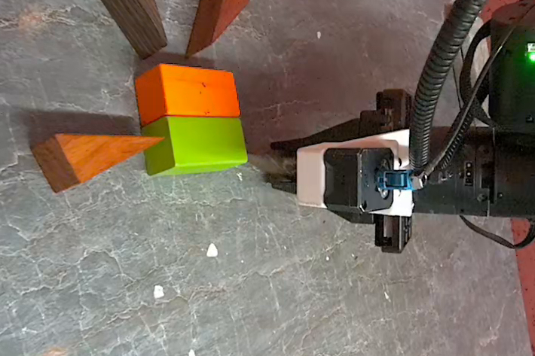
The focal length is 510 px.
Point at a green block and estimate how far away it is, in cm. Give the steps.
Location: (205, 145)
Edges: (192, 117), (196, 172)
Size in the image = √((196 - 192)² + (172 - 117)²) = 55 px
Physical size ≈ 3.3 cm
Distance from the camera = focal length × physical size / size in the image = 510 × 3.3 / 55 = 30.6 cm
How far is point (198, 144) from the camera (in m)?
0.317
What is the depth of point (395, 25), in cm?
62.0
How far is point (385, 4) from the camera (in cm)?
61.3
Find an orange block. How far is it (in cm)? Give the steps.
Location: (175, 89)
Edges: (137, 95), (235, 87)
Size in the image = √((235 - 137)² + (95 - 87)²) = 98 px
Physical size ≈ 6.4 cm
Distance from the camera = focal length × physical size / size in the image = 510 × 6.4 / 98 = 33.3 cm
